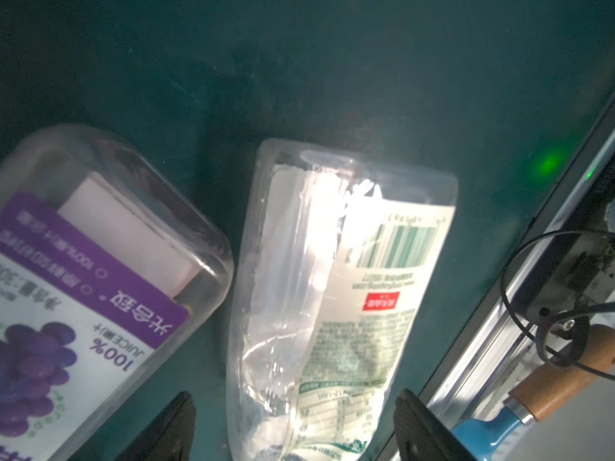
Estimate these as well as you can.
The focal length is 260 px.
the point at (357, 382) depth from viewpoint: 3.6 inches.
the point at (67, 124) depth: 3.6 inches.
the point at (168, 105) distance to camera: 3.9 inches.
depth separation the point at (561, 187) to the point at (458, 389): 1.2 inches.
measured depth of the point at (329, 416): 3.8 inches.
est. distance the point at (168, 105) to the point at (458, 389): 10.0 inches.
